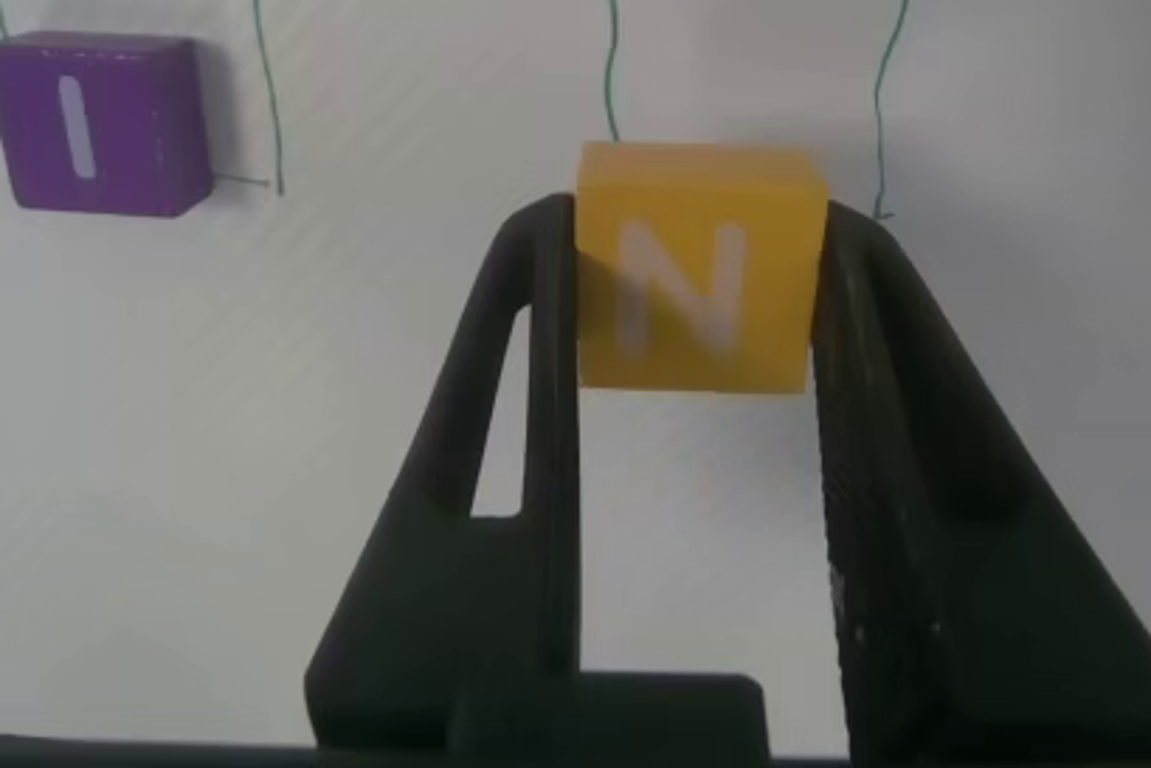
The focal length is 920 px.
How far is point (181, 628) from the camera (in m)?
0.22
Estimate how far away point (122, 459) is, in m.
0.20
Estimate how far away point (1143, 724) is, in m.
0.06
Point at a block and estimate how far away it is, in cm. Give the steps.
Pixel: (696, 215)
Edges: (702, 144), (702, 389)
Size in the image = 389 - 144 = 245 px
Physical size: about 3.3 cm
Distance from the camera = focal length * physical size / size in the image = 920 * 3.3 / 245 = 12.4 cm
